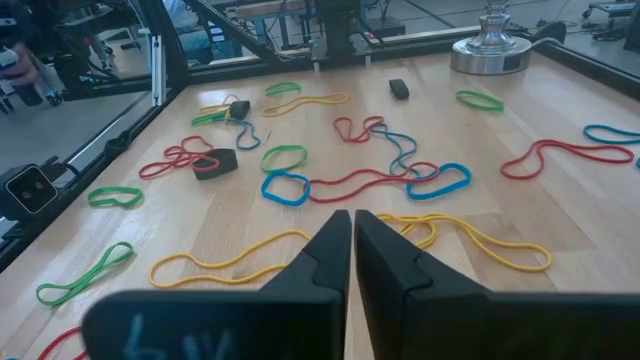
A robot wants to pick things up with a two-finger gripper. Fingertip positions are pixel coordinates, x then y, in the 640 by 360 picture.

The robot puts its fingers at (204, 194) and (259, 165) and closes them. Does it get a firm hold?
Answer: No

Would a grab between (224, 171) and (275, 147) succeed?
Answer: No

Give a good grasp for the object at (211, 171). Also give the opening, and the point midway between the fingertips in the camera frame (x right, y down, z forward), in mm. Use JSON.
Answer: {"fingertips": [[190, 181], [240, 155]], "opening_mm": 70, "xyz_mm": [-126, -12, 399]}

